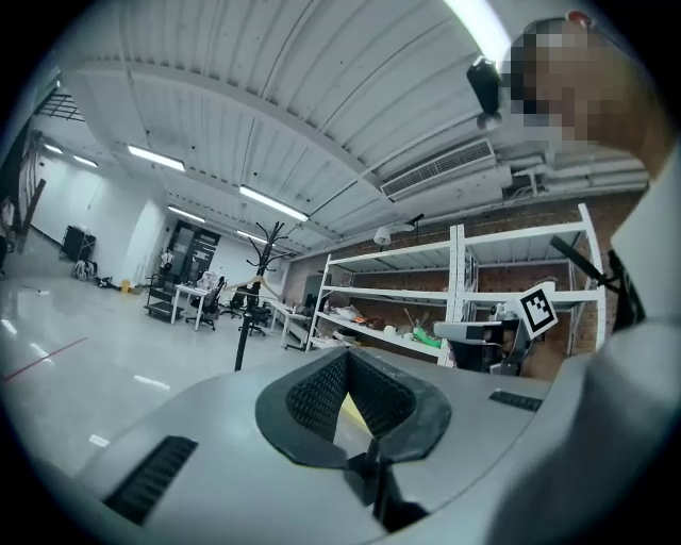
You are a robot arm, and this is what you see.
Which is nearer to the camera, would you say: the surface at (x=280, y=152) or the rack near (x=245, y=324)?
rack near (x=245, y=324)
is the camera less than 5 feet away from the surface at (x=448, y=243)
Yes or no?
yes
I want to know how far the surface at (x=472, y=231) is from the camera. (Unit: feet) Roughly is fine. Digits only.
5
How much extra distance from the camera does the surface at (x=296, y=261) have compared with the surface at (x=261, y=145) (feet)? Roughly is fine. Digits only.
14
